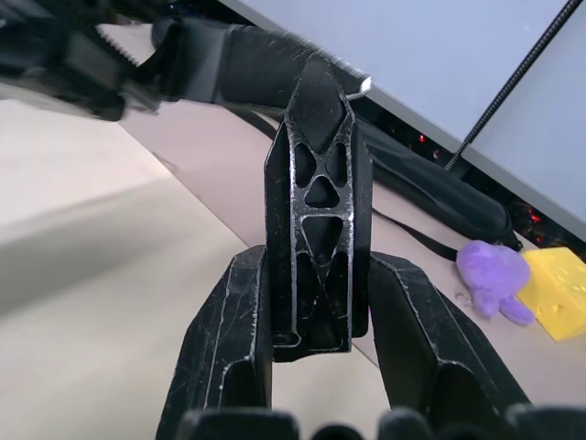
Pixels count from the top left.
Question: What is the depth value of the spot at <477, 260>? Spell it out.
Answer: Thirty-nine centimetres

Question: Which one is closer up, the spot at <450, 14> or the spot at <413, 273>?
Answer: The spot at <413, 273>

Question: Find the real distance, not the image one, between the spot at <450, 14> and the spot at <385, 296>. Spell it out.
Answer: Seventy-one centimetres

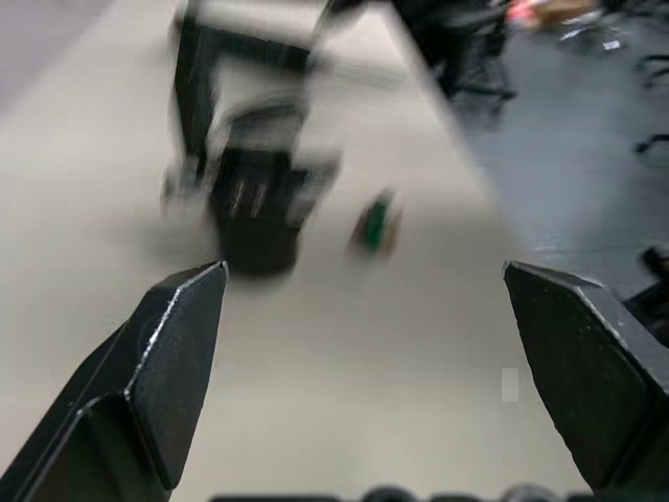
Question: What is the depth value of the spot at <294, 247>? Spell it out.
Answer: Twenty-three centimetres

Question: Which one is closer up, the spot at <603, 331> or the spot at <322, 80>?
Answer: The spot at <603, 331>

Question: Find the real distance, not the image one, between the spot at <613, 459> and the spot at <322, 80>. Spell it out.
Answer: Forty-two centimetres

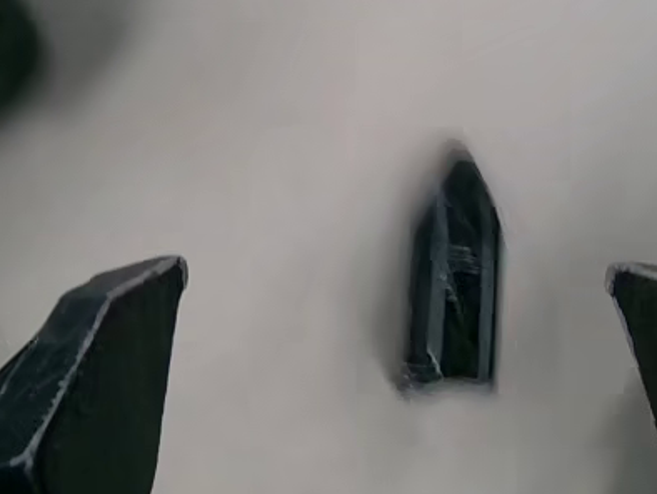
Question: What is the depth value of the spot at <444, 119>? Spell it out.
Answer: Twenty centimetres

Question: Which one is closer up, the spot at <499, 369> or the spot at <144, 287>?
Answer: The spot at <144, 287>

Question: Find the real distance, not the image one, between the spot at <489, 374> and the spot at <444, 119>. Spell it out.
Answer: Eight centimetres

